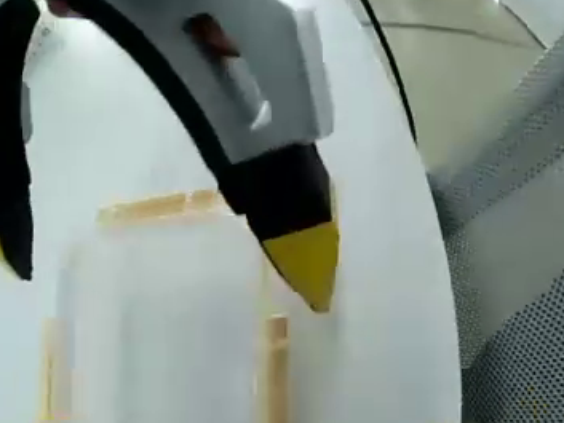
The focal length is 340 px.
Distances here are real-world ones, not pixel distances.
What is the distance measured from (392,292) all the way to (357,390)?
6.3 centimetres

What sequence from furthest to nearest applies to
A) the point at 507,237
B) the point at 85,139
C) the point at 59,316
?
the point at 85,139
the point at 59,316
the point at 507,237

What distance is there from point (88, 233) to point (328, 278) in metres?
0.221

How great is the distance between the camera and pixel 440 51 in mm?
1438

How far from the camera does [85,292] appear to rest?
21.8 cm

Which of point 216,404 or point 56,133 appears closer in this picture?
point 216,404

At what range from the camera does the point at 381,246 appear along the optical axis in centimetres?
21.2

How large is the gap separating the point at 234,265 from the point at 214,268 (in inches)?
0.51

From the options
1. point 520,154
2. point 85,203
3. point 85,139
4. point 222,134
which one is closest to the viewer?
point 222,134

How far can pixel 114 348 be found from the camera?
195 mm

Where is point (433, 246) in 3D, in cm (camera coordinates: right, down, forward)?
(10.2, 1.9, 20.9)

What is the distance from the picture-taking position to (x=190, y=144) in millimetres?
272

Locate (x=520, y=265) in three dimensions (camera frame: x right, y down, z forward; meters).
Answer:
(0.153, 0.025, 0.175)

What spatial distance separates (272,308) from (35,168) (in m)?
0.301

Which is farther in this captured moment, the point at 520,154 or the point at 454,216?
the point at 454,216

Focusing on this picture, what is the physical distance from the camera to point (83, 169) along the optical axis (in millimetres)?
280

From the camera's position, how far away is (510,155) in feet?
0.561

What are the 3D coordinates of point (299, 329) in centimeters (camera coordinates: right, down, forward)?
(1.1, 6.9, 19.1)

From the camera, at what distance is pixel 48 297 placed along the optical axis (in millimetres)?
219

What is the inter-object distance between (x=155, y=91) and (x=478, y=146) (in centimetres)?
29.3

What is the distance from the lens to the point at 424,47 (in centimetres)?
146.2

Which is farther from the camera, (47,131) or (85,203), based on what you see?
(47,131)

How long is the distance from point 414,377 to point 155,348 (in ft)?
0.536
